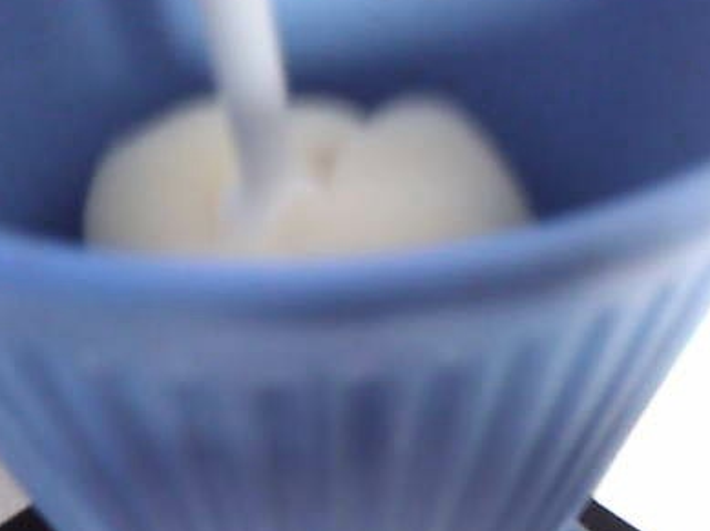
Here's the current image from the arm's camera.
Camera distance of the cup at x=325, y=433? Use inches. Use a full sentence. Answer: In this image, the depth of the cup at x=325, y=433 is roughly 2.3 inches.
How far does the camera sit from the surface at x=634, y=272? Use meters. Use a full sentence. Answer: The surface at x=634, y=272 is at a depth of 0.056 meters.
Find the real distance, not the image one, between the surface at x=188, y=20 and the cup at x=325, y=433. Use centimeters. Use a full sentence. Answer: The distance of the surface at x=188, y=20 from the cup at x=325, y=433 is about 7.5 centimeters.
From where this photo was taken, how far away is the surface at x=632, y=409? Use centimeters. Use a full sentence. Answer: Along the camera's viewing axis, the surface at x=632, y=409 is 7.2 centimeters out.
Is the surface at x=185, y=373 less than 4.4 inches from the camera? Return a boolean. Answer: true
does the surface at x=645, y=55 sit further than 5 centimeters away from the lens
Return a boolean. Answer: true
